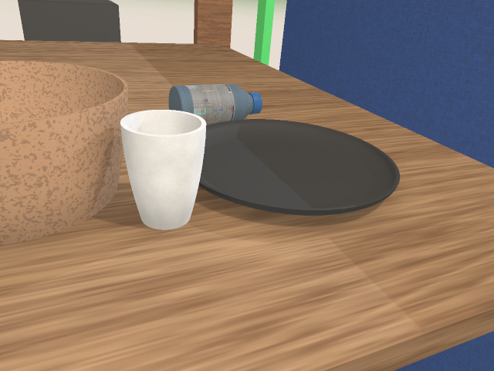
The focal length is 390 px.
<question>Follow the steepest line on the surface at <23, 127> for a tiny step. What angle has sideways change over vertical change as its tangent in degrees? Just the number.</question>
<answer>3</answer>
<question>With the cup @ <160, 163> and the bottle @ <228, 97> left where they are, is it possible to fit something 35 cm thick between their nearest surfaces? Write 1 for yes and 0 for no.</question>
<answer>0</answer>
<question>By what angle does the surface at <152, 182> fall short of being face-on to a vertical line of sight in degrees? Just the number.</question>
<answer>83</answer>
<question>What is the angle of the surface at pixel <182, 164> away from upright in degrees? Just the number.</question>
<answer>4</answer>
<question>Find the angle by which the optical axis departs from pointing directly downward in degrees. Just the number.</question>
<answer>63</answer>
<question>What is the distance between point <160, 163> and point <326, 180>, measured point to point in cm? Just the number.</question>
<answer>19</answer>
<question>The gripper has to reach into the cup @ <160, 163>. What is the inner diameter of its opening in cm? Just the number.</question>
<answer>6</answer>
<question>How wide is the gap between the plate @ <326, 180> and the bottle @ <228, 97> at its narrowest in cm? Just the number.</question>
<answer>1</answer>
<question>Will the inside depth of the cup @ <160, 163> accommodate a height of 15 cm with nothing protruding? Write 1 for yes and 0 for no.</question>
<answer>0</answer>
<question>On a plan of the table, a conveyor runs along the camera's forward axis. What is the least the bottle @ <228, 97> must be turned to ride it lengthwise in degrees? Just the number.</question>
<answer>60</answer>
